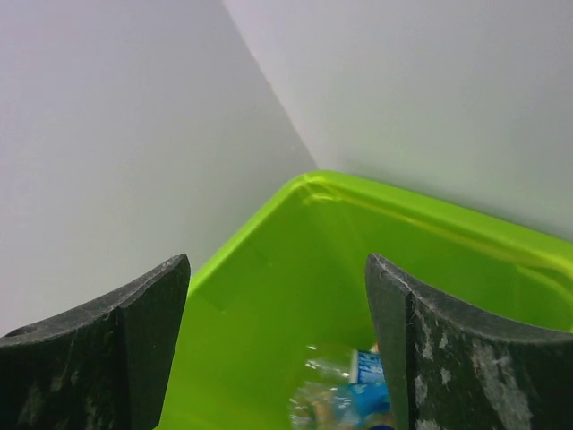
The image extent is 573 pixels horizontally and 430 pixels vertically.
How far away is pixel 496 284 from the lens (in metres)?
0.273

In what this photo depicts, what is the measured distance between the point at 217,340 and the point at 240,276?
0.250 feet

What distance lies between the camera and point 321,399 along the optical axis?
433mm

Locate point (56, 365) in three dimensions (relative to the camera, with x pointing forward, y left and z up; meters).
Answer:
(0.065, 0.044, -0.028)

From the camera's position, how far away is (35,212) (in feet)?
1.097

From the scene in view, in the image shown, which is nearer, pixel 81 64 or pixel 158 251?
pixel 81 64

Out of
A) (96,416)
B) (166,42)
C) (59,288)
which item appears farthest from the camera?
(59,288)

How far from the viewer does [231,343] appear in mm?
401

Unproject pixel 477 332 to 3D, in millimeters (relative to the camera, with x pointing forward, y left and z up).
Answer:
(65, -35, -21)

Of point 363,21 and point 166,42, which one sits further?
point 166,42

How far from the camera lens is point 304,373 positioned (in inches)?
18.63

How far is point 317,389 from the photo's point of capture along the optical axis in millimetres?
450

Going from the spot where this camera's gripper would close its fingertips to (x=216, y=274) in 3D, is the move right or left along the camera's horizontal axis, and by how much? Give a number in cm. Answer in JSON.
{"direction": "left", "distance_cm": 7.1}

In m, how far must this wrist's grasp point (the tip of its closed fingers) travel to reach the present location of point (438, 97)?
0.175

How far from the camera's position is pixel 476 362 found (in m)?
0.060

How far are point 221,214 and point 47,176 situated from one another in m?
0.185

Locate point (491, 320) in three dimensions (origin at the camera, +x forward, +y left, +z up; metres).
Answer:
(0.078, -0.045, -0.023)

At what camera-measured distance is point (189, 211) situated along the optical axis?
1.359 ft

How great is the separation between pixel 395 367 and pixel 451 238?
0.200 meters

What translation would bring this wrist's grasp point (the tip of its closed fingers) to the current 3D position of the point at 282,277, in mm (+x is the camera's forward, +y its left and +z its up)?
(276, 2, -53)

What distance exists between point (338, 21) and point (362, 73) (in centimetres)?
4.3

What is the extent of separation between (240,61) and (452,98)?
0.794ft

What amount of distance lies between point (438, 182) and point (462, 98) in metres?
0.092

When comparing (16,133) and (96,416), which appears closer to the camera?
(96,416)

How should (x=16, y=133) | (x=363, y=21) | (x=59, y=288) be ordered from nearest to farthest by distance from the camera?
(x=363, y=21), (x=16, y=133), (x=59, y=288)

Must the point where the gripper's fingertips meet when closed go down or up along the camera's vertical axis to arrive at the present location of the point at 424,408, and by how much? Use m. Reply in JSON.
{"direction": "down", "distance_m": 0.027}

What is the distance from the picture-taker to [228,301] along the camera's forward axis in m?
0.388
